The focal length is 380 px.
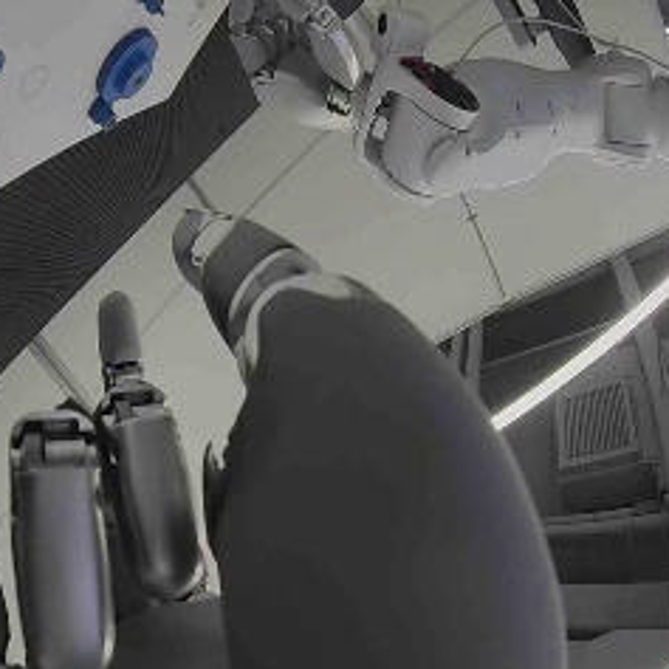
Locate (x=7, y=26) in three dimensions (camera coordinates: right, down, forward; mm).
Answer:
(-149, -132, 119)

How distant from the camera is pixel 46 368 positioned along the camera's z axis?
948mm

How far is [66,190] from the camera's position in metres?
0.35

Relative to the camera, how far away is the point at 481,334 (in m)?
2.90

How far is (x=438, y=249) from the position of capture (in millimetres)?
1508

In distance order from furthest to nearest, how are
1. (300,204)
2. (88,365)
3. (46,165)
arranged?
(300,204) > (88,365) > (46,165)

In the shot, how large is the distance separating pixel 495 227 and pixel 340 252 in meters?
0.62

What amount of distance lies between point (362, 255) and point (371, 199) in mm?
179

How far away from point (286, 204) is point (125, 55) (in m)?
1.25

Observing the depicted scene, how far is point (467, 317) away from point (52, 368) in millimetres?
1558

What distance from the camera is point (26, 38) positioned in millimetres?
140

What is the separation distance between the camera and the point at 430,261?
152.2 centimetres

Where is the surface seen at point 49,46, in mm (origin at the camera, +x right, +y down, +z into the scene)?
(-159, -149, 163)

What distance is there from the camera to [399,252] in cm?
151.6

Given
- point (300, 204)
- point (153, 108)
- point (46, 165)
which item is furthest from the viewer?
point (300, 204)

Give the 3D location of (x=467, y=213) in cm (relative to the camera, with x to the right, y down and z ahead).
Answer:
(52.7, -37.5, 146.4)

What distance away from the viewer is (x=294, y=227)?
1487 millimetres

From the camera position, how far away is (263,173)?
1435mm

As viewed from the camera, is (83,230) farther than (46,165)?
Yes

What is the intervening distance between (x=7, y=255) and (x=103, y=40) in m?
0.24

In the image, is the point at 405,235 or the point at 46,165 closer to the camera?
the point at 46,165

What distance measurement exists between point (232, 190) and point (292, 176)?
0.779ft
